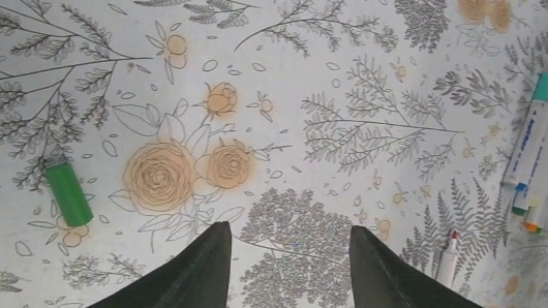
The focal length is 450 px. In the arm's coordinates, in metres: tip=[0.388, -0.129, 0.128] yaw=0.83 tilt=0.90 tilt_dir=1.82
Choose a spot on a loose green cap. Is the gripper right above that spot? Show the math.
Loose green cap: at (68, 194)
Going straight down, the gripper lands at: (171, 182)
Offset right in the picture ≈ -0.053 m
Offset up in the picture ≈ 0.000 m
Picture right, in the arm's axes = (cos(yaw), sin(yaw)) = (cos(0.83), sin(0.83)) = (0.675, 0.738)
Picture up, in the arm's axes = (-sin(yaw), cos(yaw)) = (-0.738, 0.675)
Move = offset right × picture right + offset up × picture up = -0.053 × (0.675, 0.738) + 0.000 × (-0.738, 0.675) = (-0.036, -0.039) m
New position = tip + move = (0.388, -0.129) + (-0.036, -0.039) = (0.352, -0.168) m
Length of the move = √((-0.036)² + (-0.039)²) = 0.053 m
Lined up (within 0.02 m)? 0.053 ≥ 0.02, so no
